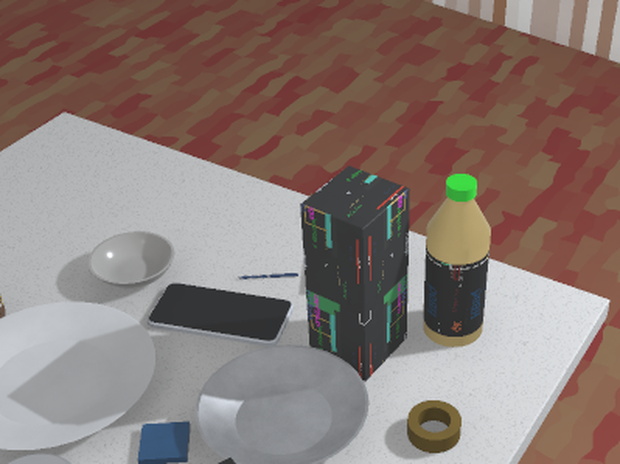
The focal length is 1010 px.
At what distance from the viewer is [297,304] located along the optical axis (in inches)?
44.51

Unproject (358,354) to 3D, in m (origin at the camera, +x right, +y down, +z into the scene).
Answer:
(0.048, 0.124, 1.012)

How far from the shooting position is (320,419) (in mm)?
985

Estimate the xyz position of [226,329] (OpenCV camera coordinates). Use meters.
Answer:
(-0.090, 0.106, 1.091)

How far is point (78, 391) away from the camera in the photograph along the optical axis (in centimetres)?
103.4

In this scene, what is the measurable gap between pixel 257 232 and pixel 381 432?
1.179 ft

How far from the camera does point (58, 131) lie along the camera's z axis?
1449 mm

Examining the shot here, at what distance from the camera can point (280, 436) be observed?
970 mm

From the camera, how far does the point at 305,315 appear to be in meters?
1.115

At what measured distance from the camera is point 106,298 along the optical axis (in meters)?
1.155

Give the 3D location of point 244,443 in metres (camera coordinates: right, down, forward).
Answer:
(-0.063, 0.203, 0.966)

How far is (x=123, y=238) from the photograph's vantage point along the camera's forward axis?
3.959 ft

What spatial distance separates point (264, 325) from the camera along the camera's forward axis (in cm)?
109.4
